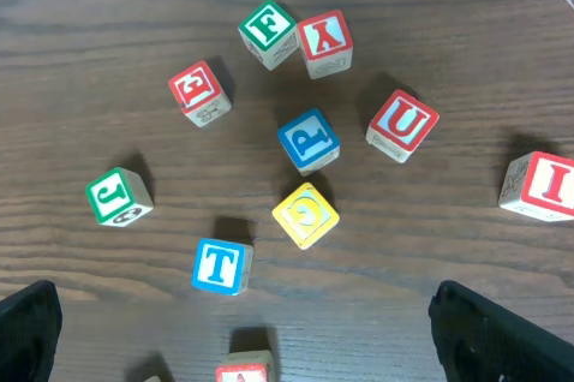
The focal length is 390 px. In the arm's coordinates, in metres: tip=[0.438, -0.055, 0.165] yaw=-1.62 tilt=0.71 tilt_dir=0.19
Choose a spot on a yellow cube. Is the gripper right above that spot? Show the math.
Yellow cube: pixel (306, 215)
Spot straight below the gripper: (290, 276)
Gap right in the image ≈ 0.013 m
Gap up in the image ≈ 0.037 m
Image right, in the arm's axes = (cos(yaw), sin(yaw)) = (cos(-1.62), sin(-1.62)) = (-0.049, -0.999)
Image up, in the arm's axes = (-sin(yaw), cos(yaw)) = (0.999, -0.049)
Move = gap right × image right + gap up × image up = 0.013 × (-0.049, -0.999) + 0.037 × (0.999, -0.049) = (0.036, -0.015) m
Goal = tip + move = (0.438, -0.055) + (0.036, -0.015) = (0.474, -0.070) m
Distance to move = √(0.036² + (-0.015)²) = 0.039 m
Lined up (within 0.02 m)? 0.039 ≥ 0.02, so no
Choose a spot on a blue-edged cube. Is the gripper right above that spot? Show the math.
Blue-edged cube: pixel (309, 141)
Spot straight below the gripper: (290, 276)
Gap right in the image ≈ 0.016 m
Gap up in the image ≈ 0.082 m
Image right, in the arm's axes = (cos(yaw), sin(yaw)) = (cos(-1.62), sin(-1.62)) = (-0.049, -0.999)
Image up, in the arm's axes = (-sin(yaw), cos(yaw)) = (0.999, -0.049)
Move = gap right × image right + gap up × image up = 0.016 × (-0.049, -0.999) + 0.082 × (0.999, -0.049) = (0.081, -0.020) m
Goal = tip + move = (0.438, -0.055) + (0.081, -0.020) = (0.519, -0.075) m
Distance to move = √(0.081² + (-0.020)²) = 0.083 m
Lined up (within 0.02 m)? 0.083 ≥ 0.02, so no
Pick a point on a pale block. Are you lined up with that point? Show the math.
Pale block: pixel (117, 194)
Spot straight below the gripper: (290, 276)
Gap right in the image ≈ -0.113 m
Gap up in the image ≈ 0.054 m
Image right, in the arm's axes = (cos(yaw), sin(yaw)) = (cos(-1.62), sin(-1.62)) = (-0.049, -0.999)
Image up, in the arm's axes = (-sin(yaw), cos(yaw)) = (0.999, -0.049)
Move = gap right × image right + gap up × image up = -0.113 × (-0.049, -0.999) + 0.054 × (0.999, -0.049) = (0.059, 0.110) m
Goal = tip + move = (0.438, -0.055) + (0.059, 0.110) = (0.497, 0.055) m
Distance to move = √(0.059² + 0.110²) = 0.125 m
Lined up (within 0.02 m)? 0.125 ≥ 0.02, so no
